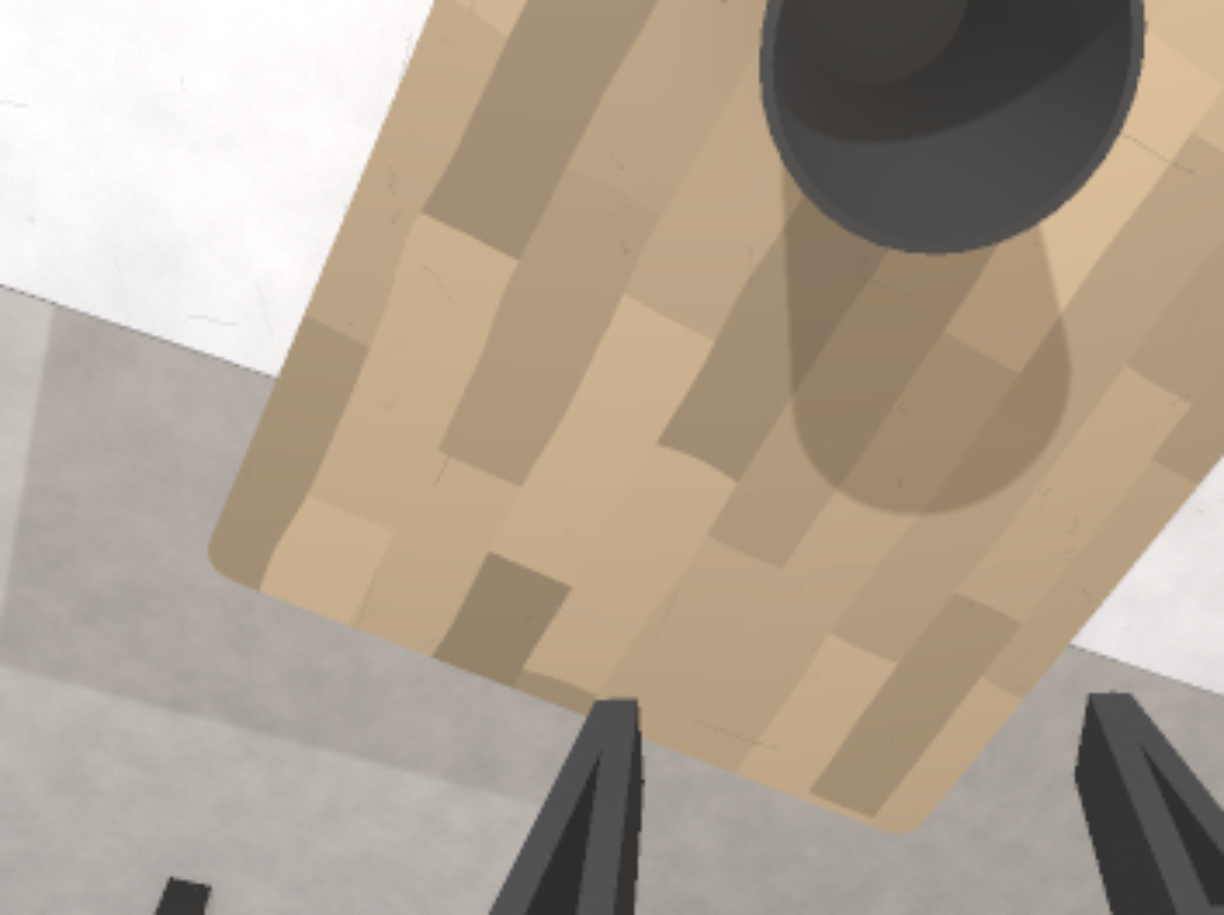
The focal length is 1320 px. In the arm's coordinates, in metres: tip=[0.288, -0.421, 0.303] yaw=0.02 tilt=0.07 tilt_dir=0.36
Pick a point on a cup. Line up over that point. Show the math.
Cup: at (948, 74)
Where the gripper would land: (701, 28)
Offset right in the picture ~ 0.072 m
Offset up in the picture ~ -0.010 m
Picture right, in the arm's axes = (cos(yaw), sin(yaw)) = (cos(0.02), sin(0.02)) = (1.000, 0.020)
Picture up, in the arm's axes = (-sin(yaw), cos(yaw)) = (-0.020, 1.000)
Move = offset right * picture right + offset up * picture up = 0.072 * (1.000, 0.020) + (-0.010) * (-0.020, 1.000) = (0.072, -0.009) m
Target = tip + move = (0.288, -0.421) + (0.072, -0.009) = (0.360, -0.430) m
Distance to move = sqrt(0.072**2 + (-0.009)**2) = 0.073 m
Lined up already (within 0.02 m)? 0.073 >= 0.02, so no
